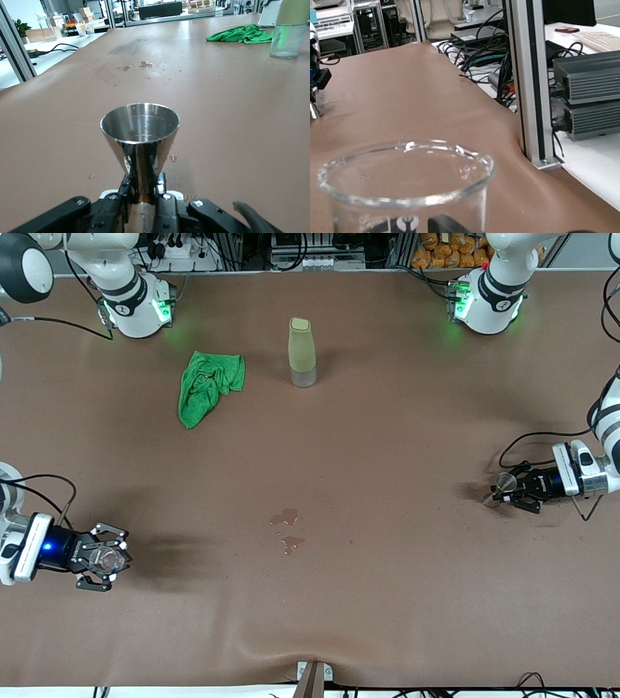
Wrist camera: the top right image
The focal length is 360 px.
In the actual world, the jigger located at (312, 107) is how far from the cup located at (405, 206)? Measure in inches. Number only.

34.9

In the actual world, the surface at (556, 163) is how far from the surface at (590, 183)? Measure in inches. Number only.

2.1

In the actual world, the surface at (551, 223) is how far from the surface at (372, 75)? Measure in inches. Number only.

37.0

